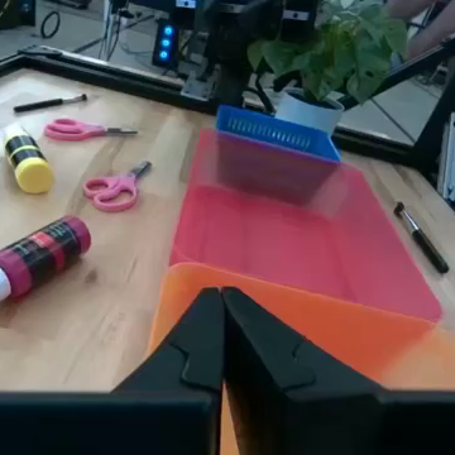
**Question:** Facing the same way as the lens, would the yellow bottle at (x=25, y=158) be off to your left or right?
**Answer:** left

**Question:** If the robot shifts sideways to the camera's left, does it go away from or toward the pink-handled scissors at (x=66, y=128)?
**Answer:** toward

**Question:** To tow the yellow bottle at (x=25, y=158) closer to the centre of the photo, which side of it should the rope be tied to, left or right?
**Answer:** right

